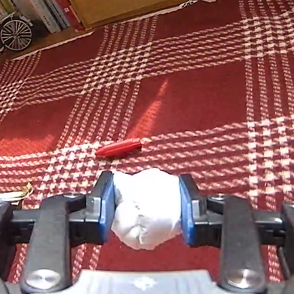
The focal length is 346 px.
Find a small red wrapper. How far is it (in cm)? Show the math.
Pixel: (119, 148)
Endpoints: (95, 154), (141, 143)
Size in pixels = √((141 − 95)² + (154 − 143)²) = 47 px
Real size ≈ 4.5 cm
Depth = focal length × real size / size in pixels = 346 × 4.5 / 47 = 33.1 cm
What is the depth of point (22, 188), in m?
0.336
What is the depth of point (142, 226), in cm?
12.1
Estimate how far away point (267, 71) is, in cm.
32.3
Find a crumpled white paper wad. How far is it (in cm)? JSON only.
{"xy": [147, 212], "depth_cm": 12.2}
